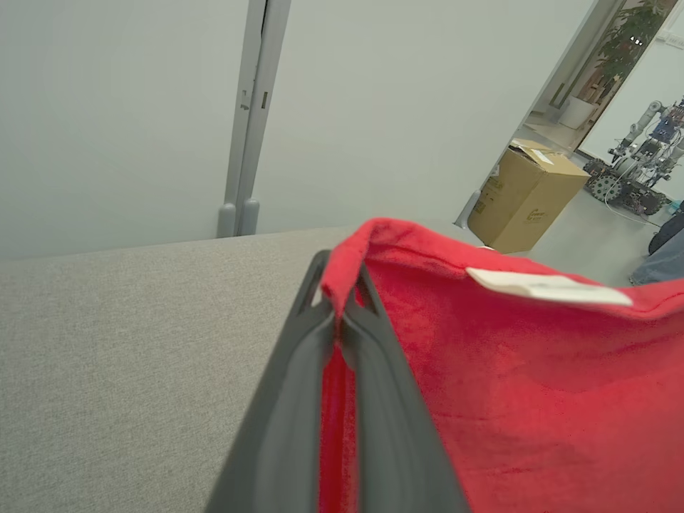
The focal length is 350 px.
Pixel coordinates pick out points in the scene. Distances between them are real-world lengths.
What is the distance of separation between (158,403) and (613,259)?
2.17 meters

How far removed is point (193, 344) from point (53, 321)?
0.13 m

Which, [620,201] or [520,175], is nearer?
[520,175]

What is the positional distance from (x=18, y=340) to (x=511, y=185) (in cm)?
137.2

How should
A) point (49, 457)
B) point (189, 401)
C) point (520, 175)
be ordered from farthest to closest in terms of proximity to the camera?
1. point (520, 175)
2. point (189, 401)
3. point (49, 457)

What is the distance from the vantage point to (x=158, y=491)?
9.93 inches

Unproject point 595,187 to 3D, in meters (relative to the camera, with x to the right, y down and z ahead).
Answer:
(1.831, -0.503, 2.539)

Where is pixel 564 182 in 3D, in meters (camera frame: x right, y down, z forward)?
(0.814, -0.273, 1.286)

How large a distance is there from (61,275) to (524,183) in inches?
51.86

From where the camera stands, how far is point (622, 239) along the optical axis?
2.09 meters

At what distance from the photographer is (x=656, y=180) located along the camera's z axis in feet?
8.33

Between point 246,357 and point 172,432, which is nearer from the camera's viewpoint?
point 172,432

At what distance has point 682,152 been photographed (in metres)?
2.40

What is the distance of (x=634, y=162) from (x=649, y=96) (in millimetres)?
682

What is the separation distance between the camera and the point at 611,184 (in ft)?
8.17

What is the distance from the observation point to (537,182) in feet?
3.94

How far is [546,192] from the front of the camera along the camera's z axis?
1.28m

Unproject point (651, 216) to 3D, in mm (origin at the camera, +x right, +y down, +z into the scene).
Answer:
(2219, -289, 2508)

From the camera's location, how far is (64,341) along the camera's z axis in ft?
1.00

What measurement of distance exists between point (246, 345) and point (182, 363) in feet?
0.21

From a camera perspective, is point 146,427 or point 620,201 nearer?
point 146,427

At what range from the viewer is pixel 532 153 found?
1.27 meters

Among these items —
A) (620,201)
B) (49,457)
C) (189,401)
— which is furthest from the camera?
(620,201)
